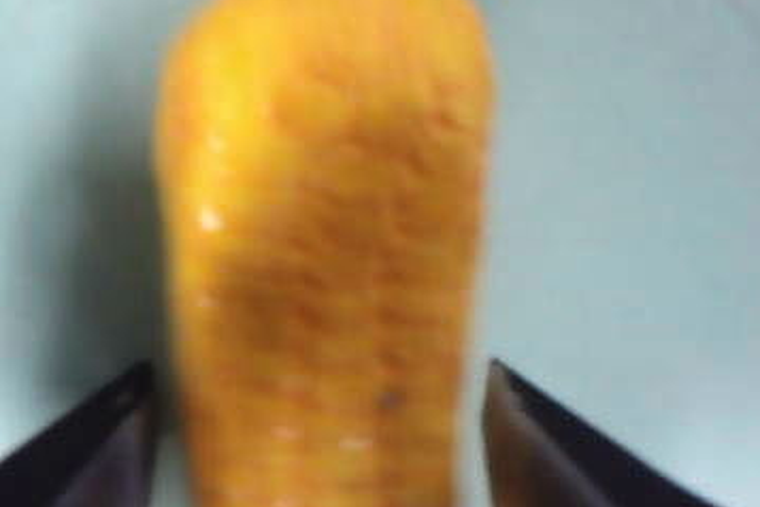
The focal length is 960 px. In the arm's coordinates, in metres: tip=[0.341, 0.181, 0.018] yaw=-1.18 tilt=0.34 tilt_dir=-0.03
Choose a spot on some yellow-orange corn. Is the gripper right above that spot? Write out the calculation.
Yellow-orange corn: at (328, 333)
Spot straight below the gripper: (320, 387)
Offset right in the picture ~ -0.003 m
Offset up in the picture ~ 0.013 m
Picture right, in the arm's axes = (cos(yaw), sin(yaw)) = (cos(-1.18), sin(-1.18)) = (0.381, -0.925)
Picture up, in the arm's axes = (-sin(yaw), cos(yaw)) = (0.925, 0.381)
Move = offset right * picture right + offset up * picture up = -0.003 * (0.381, -0.925) + 0.013 * (0.925, 0.381) = (0.011, 0.008) m
New position = tip + move = (0.341, 0.181) + (0.011, 0.008) = (0.352, 0.189) m
Length of the move = sqrt(0.011**2 + 0.008**2) = 0.014 m
Lined up (within 0.02 m)? 0.014 < 0.02, so yes
